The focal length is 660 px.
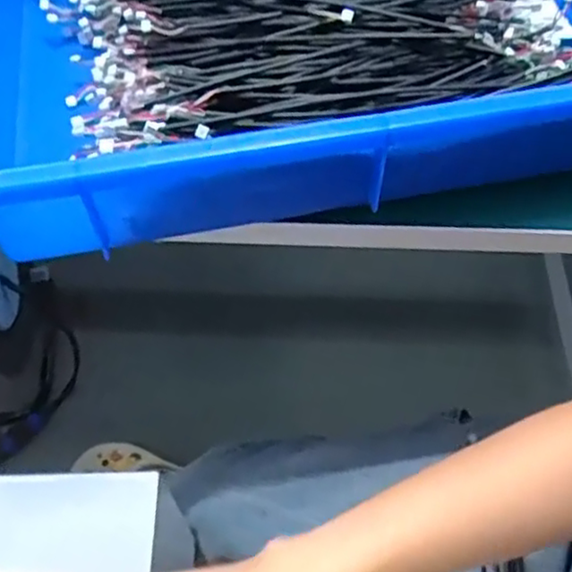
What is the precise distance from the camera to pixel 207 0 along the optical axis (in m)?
0.442

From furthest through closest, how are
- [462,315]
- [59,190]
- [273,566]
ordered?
[462,315] → [273,566] → [59,190]

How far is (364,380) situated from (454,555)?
82.5 cm

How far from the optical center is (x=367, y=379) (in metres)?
1.156

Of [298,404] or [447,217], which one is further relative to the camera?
[298,404]

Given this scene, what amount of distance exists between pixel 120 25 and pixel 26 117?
0.093 metres

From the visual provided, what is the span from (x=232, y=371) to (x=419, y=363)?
32.3 cm

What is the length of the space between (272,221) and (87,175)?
110mm

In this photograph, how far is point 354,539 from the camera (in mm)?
341

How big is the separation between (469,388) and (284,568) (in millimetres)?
865

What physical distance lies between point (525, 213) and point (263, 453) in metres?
0.324

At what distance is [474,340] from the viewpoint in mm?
1093

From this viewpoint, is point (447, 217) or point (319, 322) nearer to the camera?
point (447, 217)

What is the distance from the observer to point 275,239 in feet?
1.260

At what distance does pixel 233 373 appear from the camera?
1.163m

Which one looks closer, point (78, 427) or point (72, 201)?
point (72, 201)

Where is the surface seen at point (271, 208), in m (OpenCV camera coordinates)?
(-0.008, -0.043, 0.356)

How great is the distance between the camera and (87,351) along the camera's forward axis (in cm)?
111.4

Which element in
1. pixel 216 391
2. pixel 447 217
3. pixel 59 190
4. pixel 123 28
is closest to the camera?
pixel 59 190

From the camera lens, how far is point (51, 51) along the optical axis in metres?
0.472

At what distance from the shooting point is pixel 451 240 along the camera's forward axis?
0.378 m

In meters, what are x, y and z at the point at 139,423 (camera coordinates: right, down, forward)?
(-0.256, 0.238, 1.165)

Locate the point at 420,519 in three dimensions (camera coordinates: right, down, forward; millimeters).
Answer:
(69, 118, 342)
